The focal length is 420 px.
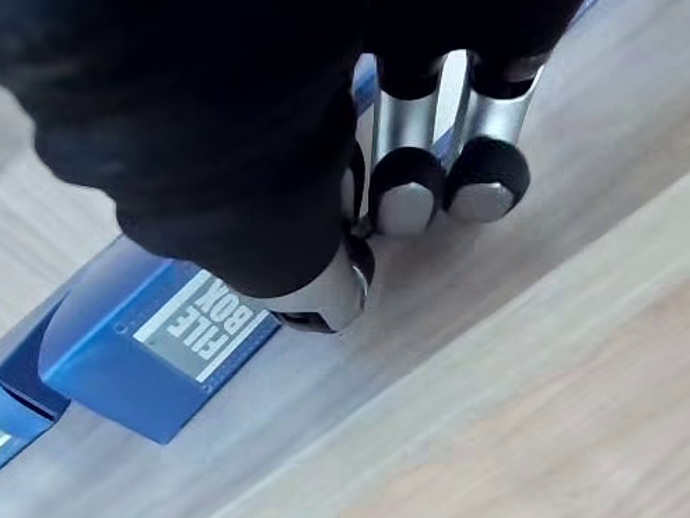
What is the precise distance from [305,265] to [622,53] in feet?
0.447

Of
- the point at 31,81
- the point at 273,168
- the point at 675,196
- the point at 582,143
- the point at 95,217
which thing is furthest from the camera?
the point at 95,217

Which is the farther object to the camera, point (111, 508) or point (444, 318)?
point (111, 508)

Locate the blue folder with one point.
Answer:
(150,347)

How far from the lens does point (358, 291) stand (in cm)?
11.5

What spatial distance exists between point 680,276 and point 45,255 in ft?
1.521

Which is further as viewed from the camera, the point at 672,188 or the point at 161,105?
the point at 672,188

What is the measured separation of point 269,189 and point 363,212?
0.281 ft

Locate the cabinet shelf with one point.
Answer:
[564,276]

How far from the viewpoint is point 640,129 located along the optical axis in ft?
0.377

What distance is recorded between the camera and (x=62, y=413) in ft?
0.670

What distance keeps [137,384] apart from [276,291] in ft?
0.315

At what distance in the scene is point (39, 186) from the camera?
370 mm

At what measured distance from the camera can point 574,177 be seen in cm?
11.7

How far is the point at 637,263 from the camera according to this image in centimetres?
9.7

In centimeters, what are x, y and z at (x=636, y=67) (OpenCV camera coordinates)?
(8.9, -5.9, 13.4)

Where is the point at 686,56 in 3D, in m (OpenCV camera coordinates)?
(0.097, -0.057, 0.124)

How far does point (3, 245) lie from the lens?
37.8 centimetres

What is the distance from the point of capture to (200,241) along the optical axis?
0.217 ft
